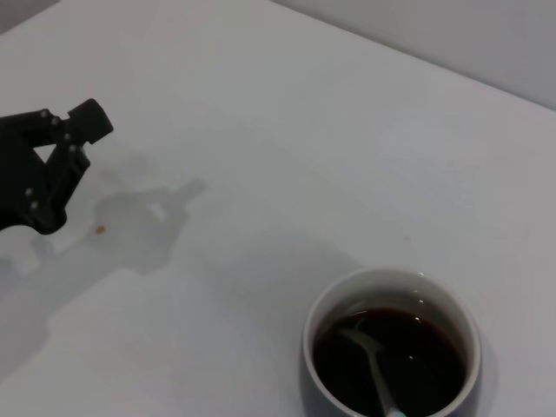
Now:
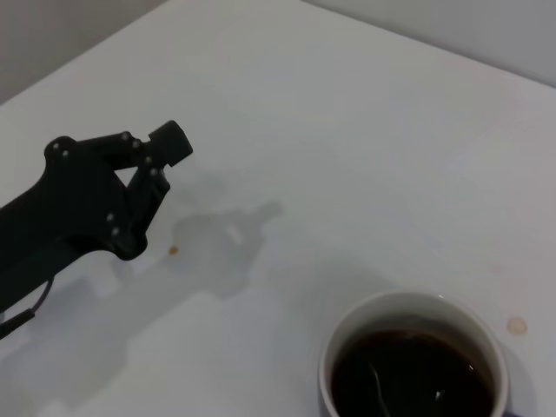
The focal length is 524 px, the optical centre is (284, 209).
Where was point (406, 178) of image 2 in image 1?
[322, 159]
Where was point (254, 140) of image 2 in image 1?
[179, 121]
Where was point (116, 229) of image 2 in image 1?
[35, 203]
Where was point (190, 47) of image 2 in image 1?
[113, 26]
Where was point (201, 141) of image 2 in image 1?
[124, 121]
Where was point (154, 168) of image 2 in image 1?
[73, 145]
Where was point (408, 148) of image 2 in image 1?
[325, 130]
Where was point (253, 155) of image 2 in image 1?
[177, 135]
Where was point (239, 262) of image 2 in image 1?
[162, 239]
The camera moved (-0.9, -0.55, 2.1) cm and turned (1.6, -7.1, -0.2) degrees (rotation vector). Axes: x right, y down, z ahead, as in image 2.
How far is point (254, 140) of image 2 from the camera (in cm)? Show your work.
Match in image 1: (179, 121)
Lens distortion: small
Corrected for the turn = (179, 121) rotated by (-1.6, 7.1, 0.2) degrees = (246, 137)
Parallax in x = 246 - 254 = -8 px, too small to triangulate
Depth by eye ≈ 46.4 cm
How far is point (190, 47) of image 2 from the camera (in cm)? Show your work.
Match in image 1: (113, 26)
Lens distortion: small
Corrected for the turn = (113, 26) rotated by (-1.6, 7.1, 0.2) degrees = (184, 47)
Parallax in x = 184 - 190 = -6 px, too small to triangulate
Depth by eye ≈ 58.5 cm
